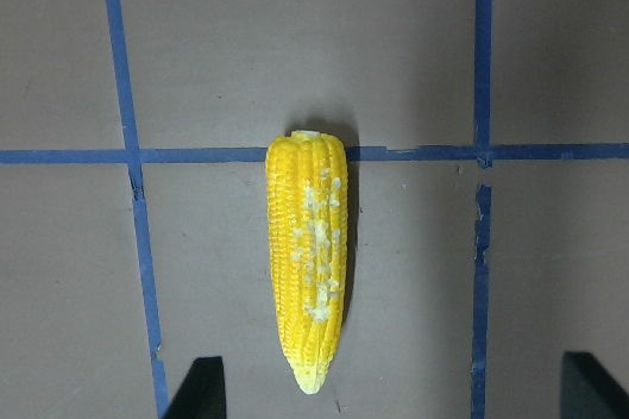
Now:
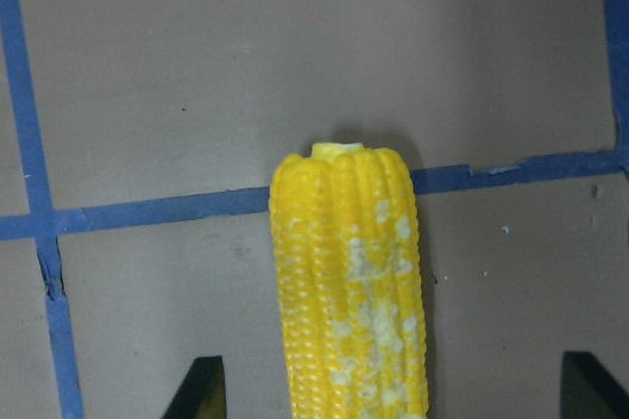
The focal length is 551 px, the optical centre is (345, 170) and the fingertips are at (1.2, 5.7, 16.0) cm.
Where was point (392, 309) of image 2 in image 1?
[325, 225]
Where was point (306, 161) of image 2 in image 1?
[286, 142]
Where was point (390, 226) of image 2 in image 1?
[328, 182]
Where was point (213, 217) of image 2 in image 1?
[233, 162]
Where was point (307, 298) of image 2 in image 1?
[281, 215]
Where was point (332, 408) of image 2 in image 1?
[290, 272]
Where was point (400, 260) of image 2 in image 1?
[332, 200]
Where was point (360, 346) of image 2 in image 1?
[306, 242]
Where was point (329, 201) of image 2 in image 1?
[296, 166]
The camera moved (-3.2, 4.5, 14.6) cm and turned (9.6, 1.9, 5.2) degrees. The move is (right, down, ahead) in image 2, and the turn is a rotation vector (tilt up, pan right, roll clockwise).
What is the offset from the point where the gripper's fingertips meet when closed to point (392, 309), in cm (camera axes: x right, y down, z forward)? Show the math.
Match in image 1: (325, 225)
Lens distortion: small
With the camera's turn undone = (325, 225) rotated by (-9.6, -1.9, -5.2) degrees = (315, 323)
Parallax in x = 315 - 392 = -77 px
Pixels from centre = 315 - 345 = -30 px
Depth = (focal length * move right - pixels from centre * move ahead) / parallax = (551 * (-3.2) - (-30) * 14.6) / (-77) = (-1763.2 - (-438)) / (-77) = -1325.2 / (-77) = 17.2 cm
Right of the camera = (x - centre x) * depth / focal length = (392 - 345) * 17.2 / 551 = 1.5 cm
Down from the camera = (y - centre y) * depth / focal length = (309 - 170) * 17.2 / 551 = 4.3 cm
Offset = (right, down, depth) - fingertips = (1.5, 4.3, 17.2) - (1.2, 5.7, 16.0) = (0.3, -1.4, 1.2) cm
Between the fingers? maybe
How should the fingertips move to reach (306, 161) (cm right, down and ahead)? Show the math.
Match in image 1: (286, 142)
Lens distortion: small
With the camera's turn undone = (286, 142) rotated by (-9.6, -1.9, -5.2) degrees = (269, 241)
Parallax in y = 241 - 161 = 80 px
Pixels from centre = 241 - 170 = 71 px
Depth = (focal length * move down - pixels from centre * move ahead) / parallax = (551 * 4.5 - 71 * 14.6) / 80 = (2479.5 - 1036.6) / 80 = 1442.9 / 80 = 18.0 cm
Right of the camera = (x - centre x) * depth / focal length = (306 - 345) * 18.0 / 551 = -1.3 cm
Down from the camera = (y - centre y) * depth / focal length = (161 - 170) * 18.0 / 551 = -0.3 cm
Offset = (right, down, depth) - fingertips = (-1.3, -0.3, 18.0) - (1.2, 5.7, 16.0) = (-2.5, -6.0, 2.0) cm
Between the fingers? no
